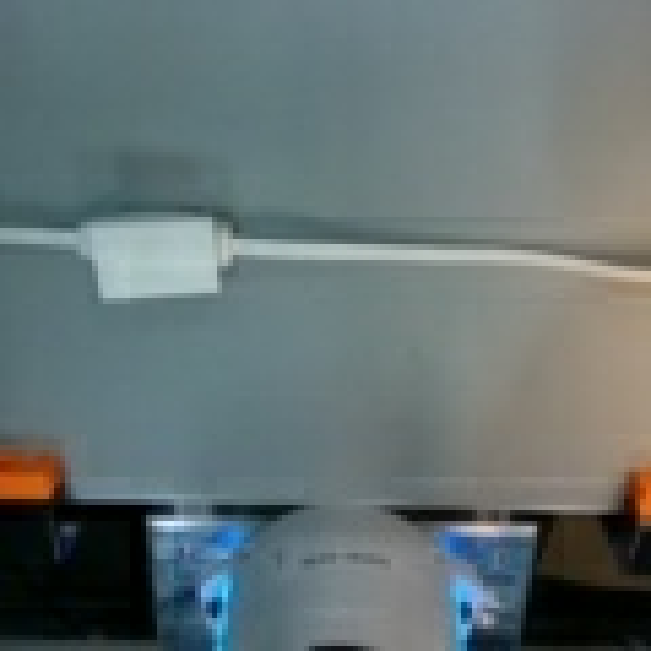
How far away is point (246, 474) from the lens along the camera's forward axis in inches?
14.95

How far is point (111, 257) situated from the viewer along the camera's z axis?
12.06 inches

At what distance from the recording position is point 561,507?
0.386 metres

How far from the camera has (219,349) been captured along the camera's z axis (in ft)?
1.150

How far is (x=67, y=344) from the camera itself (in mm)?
351

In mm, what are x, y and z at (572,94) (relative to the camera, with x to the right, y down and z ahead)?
(80, -94, 303)

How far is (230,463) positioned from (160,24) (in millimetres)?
187

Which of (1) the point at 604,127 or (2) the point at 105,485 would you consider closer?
(1) the point at 604,127

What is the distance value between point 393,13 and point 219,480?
0.702ft

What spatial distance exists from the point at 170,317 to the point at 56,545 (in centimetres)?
12.3

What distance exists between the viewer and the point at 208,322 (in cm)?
34.5

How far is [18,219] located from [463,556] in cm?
34.9

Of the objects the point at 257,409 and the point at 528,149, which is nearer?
the point at 528,149

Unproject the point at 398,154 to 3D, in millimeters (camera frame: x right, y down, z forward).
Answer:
(18, -75, 313)

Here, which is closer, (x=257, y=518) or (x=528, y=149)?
(x=528, y=149)

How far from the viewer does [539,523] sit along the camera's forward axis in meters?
0.533

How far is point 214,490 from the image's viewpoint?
0.385 m
